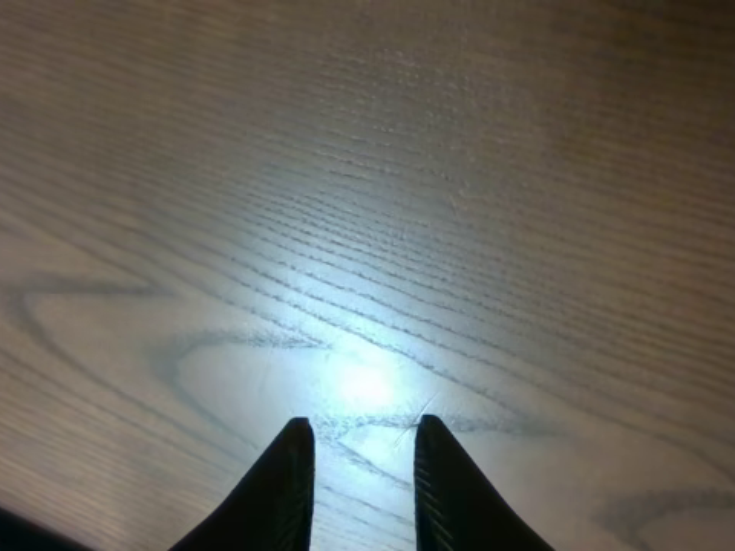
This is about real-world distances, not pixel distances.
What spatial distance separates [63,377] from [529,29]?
0.959 feet

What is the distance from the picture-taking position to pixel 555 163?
189mm

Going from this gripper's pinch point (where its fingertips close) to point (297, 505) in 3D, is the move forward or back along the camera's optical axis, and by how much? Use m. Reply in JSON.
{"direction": "back", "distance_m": 0.020}

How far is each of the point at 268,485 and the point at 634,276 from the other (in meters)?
0.176

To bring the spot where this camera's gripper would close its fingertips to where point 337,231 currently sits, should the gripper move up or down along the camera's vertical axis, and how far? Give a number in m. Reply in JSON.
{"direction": "up", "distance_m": 0.053}

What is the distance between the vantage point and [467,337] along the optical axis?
8.54 inches

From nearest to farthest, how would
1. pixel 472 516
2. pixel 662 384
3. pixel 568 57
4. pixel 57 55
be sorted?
pixel 472 516 → pixel 568 57 → pixel 662 384 → pixel 57 55

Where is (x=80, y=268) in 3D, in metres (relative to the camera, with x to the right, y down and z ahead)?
(-0.149, -0.004, 0.255)

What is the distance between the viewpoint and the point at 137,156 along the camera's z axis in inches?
9.03

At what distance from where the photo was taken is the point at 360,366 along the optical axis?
0.766 ft

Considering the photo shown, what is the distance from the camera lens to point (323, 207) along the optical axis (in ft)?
0.706

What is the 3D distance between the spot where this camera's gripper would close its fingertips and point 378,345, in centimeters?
13.3

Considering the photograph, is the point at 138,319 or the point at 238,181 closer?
the point at 238,181

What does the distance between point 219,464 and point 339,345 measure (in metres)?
0.106

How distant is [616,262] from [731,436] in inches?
3.49

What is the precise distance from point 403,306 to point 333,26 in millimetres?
118

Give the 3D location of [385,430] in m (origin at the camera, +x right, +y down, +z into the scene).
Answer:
(0.008, 0.075, 0.240)

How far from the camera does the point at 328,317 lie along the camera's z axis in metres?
0.230

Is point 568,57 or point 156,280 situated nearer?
point 568,57

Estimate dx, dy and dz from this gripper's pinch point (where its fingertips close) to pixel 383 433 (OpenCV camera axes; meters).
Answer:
(0.009, 0.042, 0.146)

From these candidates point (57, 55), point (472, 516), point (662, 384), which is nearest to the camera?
point (472, 516)

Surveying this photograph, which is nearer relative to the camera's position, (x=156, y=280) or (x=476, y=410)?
(x=476, y=410)

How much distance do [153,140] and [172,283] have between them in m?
0.069

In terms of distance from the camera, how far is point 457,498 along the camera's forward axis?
0.064m

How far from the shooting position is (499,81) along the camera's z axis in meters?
0.185

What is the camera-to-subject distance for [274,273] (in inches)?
9.05

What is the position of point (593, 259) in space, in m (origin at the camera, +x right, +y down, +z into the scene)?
(0.089, -0.006, 0.196)
